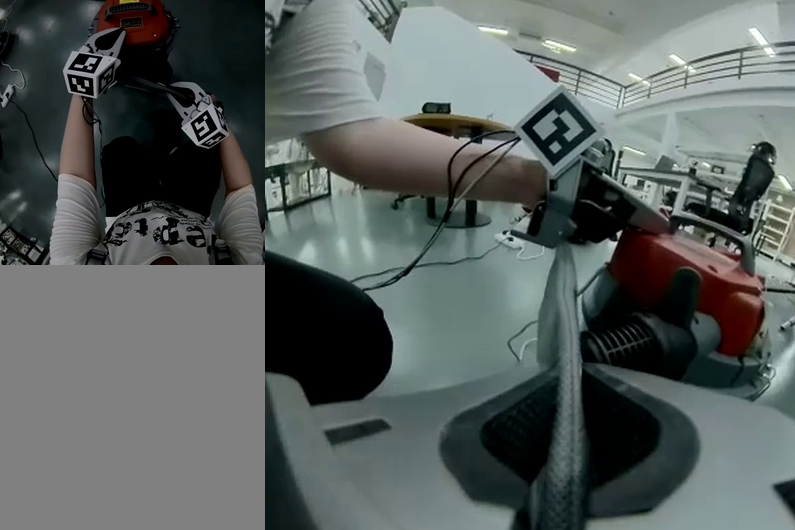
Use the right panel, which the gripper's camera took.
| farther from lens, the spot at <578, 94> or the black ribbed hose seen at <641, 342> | spot at <578, 94> |
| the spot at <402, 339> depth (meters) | 0.617 |
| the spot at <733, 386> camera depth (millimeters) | 133 |
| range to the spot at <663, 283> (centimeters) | 17.8 |
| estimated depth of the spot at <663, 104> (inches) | 125.2 |
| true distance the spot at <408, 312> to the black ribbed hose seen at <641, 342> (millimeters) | 810 |
